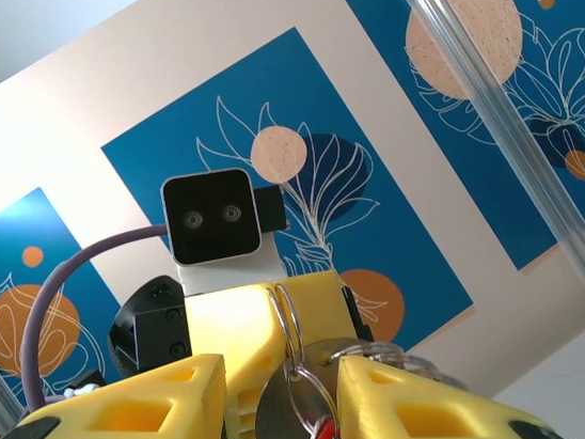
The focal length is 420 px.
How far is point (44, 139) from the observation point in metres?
0.706

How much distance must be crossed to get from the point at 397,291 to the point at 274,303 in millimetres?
711

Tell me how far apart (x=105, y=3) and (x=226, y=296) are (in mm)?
1419

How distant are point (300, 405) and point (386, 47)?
2.583 ft

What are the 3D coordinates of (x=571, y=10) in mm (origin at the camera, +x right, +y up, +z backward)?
(380, 285, -586)

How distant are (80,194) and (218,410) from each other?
0.723 metres

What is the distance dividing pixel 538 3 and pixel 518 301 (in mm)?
513

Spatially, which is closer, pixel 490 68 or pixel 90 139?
pixel 90 139

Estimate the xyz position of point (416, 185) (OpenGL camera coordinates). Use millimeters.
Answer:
(231, 63, -791)

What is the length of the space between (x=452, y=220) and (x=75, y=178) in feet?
2.249

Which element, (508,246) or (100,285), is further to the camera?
(508,246)

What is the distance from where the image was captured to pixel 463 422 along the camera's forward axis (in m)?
0.067

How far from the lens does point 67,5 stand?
1.276 meters

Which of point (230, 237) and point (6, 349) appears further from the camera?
point (6, 349)

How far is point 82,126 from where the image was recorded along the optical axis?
2.344 ft

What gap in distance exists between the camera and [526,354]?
813 mm

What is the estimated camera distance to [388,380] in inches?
3.16

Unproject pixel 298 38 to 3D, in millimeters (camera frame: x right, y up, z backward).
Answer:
(10, 329, -767)

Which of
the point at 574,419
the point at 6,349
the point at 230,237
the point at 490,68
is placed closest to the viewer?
the point at 230,237

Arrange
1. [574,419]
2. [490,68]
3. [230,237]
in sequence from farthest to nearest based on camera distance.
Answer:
[490,68], [574,419], [230,237]

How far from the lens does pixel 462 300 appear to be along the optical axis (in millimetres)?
797

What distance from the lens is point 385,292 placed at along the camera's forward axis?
776 millimetres

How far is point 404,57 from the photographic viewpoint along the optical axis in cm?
79.2
